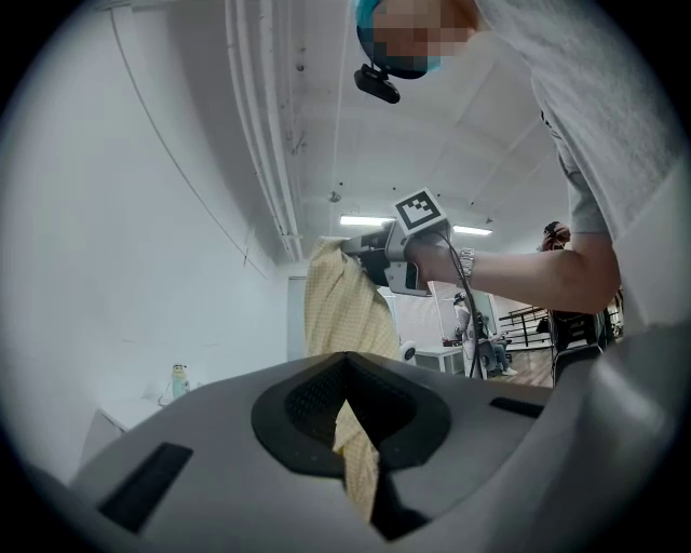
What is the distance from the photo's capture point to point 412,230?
21.9 cm

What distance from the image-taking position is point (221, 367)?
3.856ft

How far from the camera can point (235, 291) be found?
1626 millimetres

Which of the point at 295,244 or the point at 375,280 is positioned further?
the point at 295,244

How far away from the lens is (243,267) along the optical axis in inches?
72.15

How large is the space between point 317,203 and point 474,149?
3.068 meters

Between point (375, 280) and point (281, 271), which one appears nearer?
point (375, 280)

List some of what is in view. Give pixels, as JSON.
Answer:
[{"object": "garment", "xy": [339, 309]}]

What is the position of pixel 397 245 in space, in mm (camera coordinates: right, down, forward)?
(78, -43, 231)

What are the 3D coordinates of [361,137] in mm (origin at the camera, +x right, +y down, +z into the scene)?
(244, -2059, 2011)

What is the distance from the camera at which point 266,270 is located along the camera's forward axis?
265.2 centimetres

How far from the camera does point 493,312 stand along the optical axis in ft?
11.733

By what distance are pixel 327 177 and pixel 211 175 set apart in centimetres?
202.2

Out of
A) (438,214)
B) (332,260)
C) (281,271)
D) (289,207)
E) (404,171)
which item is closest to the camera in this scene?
(438,214)

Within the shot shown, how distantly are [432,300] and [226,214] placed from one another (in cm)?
401.4

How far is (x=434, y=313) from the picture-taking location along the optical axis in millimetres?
3324

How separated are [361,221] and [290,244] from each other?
4.338 feet

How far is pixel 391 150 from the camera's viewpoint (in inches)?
86.56
